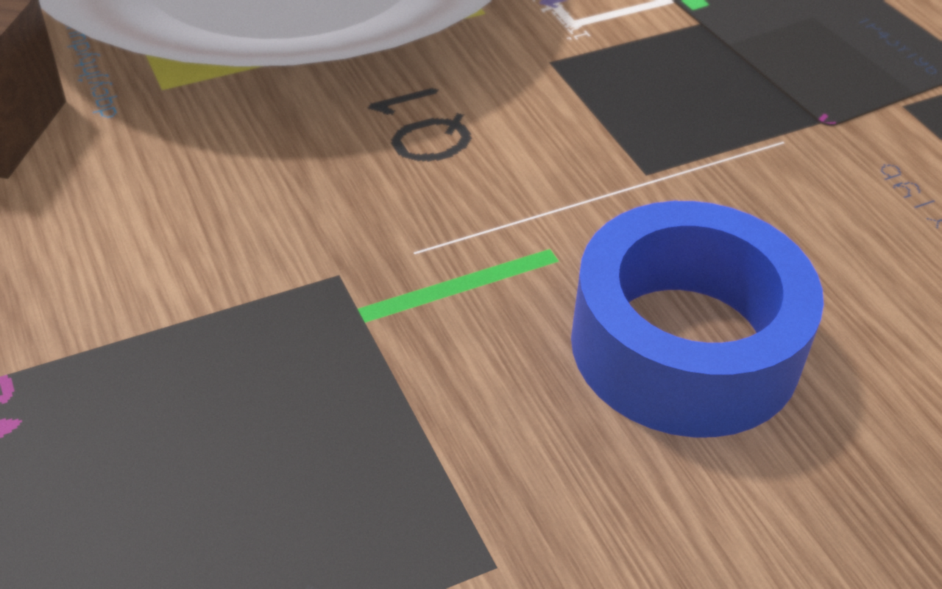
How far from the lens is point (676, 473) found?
8.63 inches

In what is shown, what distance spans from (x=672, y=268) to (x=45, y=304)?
0.132m

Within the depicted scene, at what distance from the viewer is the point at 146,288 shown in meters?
0.249

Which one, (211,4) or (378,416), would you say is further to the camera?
(211,4)

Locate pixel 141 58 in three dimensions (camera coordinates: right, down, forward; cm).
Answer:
(-8.6, -6.2, 30.6)

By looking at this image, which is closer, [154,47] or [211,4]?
[154,47]

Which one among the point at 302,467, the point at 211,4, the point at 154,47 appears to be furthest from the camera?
the point at 211,4

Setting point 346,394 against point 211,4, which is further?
point 211,4

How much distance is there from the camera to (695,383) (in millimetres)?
214

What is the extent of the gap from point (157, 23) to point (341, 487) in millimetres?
142

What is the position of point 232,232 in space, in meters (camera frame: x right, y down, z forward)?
(-0.053, -0.014, 0.261)

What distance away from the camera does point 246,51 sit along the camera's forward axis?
0.279 meters

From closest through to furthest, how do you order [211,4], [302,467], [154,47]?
[302,467]
[154,47]
[211,4]

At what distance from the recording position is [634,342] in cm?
21.6

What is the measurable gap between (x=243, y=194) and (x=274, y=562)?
98 millimetres

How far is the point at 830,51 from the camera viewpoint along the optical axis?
31.5cm

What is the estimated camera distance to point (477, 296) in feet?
0.819

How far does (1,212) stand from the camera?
0.264m

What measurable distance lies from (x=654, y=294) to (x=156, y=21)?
146mm

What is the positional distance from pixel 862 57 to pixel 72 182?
0.675 ft

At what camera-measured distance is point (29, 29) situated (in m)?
0.270

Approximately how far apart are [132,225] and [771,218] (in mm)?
146

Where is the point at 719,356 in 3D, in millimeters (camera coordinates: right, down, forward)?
(46, 11, 214)
